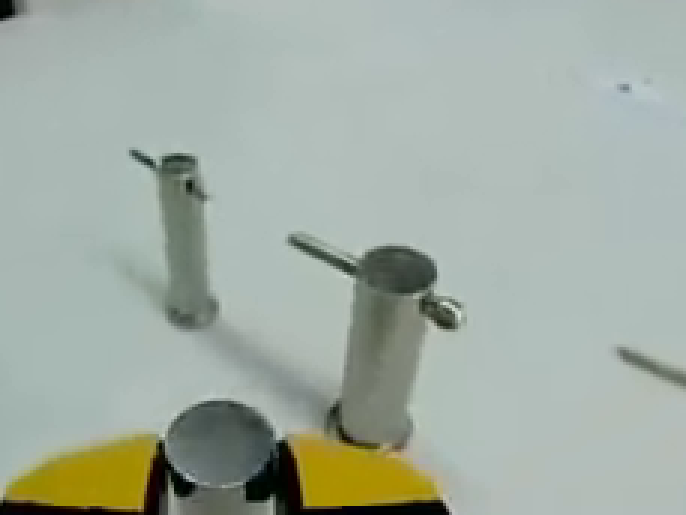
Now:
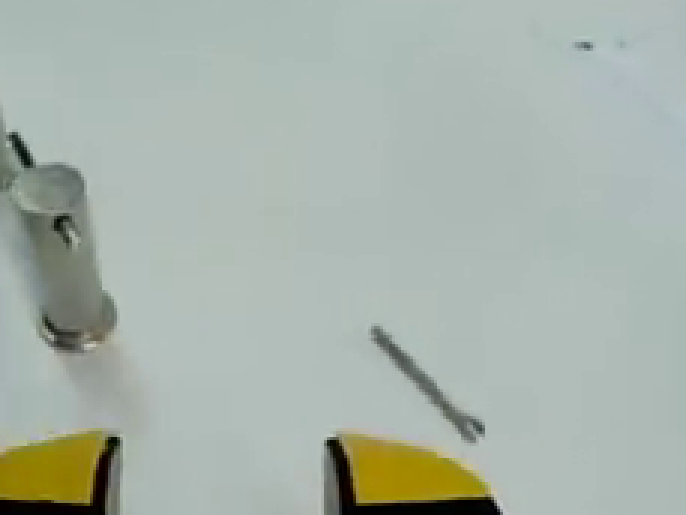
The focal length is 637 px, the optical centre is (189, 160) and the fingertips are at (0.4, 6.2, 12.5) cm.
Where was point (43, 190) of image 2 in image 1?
[402, 273]
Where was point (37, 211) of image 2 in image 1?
[390, 298]
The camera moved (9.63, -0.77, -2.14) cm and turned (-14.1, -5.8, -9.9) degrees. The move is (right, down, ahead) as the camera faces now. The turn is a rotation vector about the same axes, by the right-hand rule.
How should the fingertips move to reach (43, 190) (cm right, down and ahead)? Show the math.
In image 1: (402, 273)
Lens distortion: small
Corrected for the turn = (402, 273) rotated by (14.1, 5.8, 9.9) degrees = (461, 158)
Shift in x = 461 - 43 = 418 px
Pixels from centre = 461 - 189 = 272 px
Depth = (focal length * move right - pixels from centre * move ahead) / shift = (637 * 9.63 - 272 * (-2.14)) / 418 = (6134.31 - (-582.08)) / 418 = 6716.39 / 418 = 16.1 cm
Right of the camera = (x - centre x) * depth / focal length = (43 - 189) * 16.1 / 637 = -3.7 cm
Down from the camera = (y - centre y) * depth / focal length = (190 - 160) * 16.1 / 637 = 0.8 cm
Offset = (right, down, depth) - fingertips = (-3.7, 0.8, 16.1) - (0.4, 6.2, 12.5) = (-4.1, -5.4, 3.6) cm
Would the fingertips close on that exact spot? no
